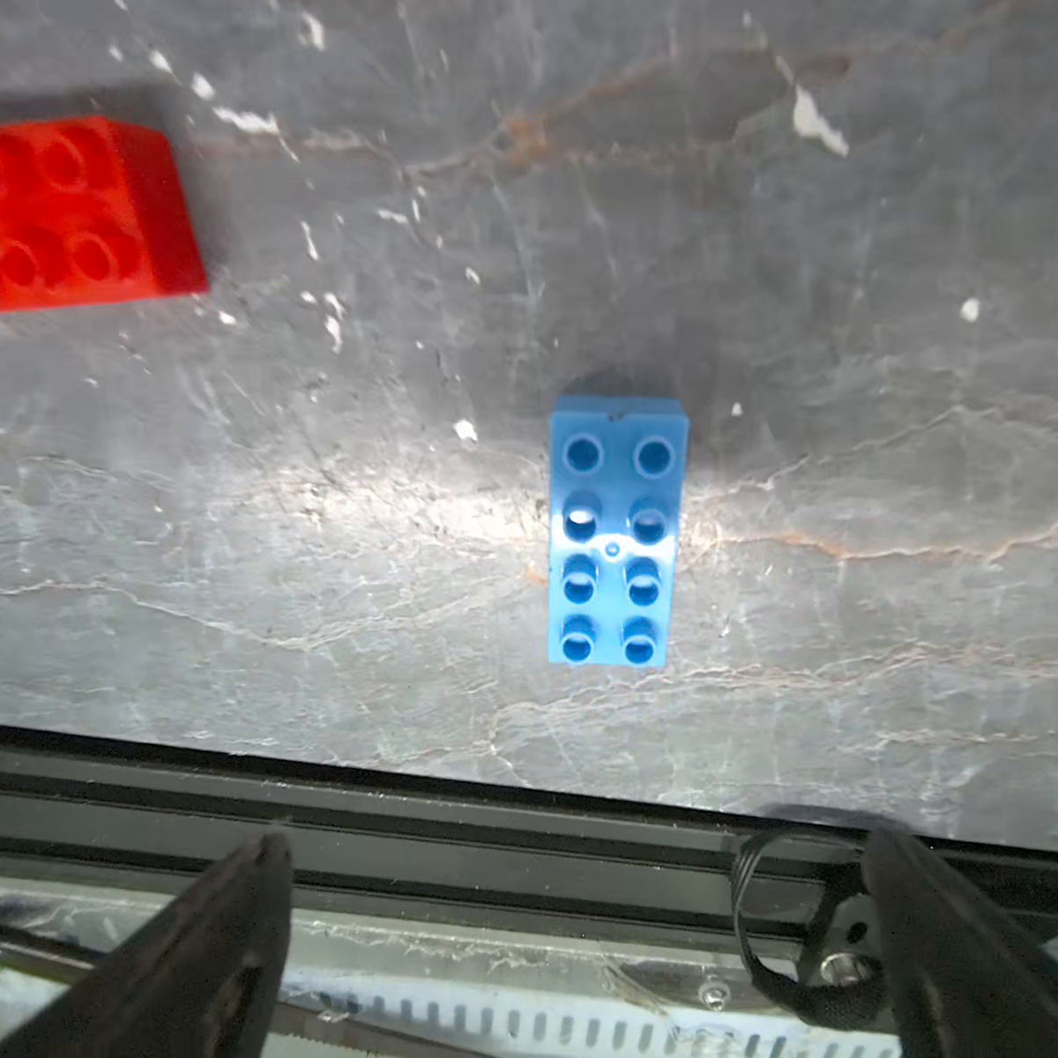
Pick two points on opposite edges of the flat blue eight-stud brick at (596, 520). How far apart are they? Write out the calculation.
Physical span ≈ 3.1 cm
Edge pixels: (550, 516), (678, 529)
Span in pixels = √((678 - 550)² + (529 - 516)²) = 129 px
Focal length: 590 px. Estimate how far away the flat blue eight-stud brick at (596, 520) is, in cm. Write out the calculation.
Depth = focal length × physical span / span in pixels = 590 × 3.1 / 129 = 14.2 cm
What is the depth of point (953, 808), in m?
0.200
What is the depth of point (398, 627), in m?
0.178
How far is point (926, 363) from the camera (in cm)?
14.7
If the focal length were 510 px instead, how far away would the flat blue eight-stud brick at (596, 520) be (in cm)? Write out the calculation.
Depth = focal length × physical span / span in pixels = 510 × 3.1 / 129 = 12.3 cm
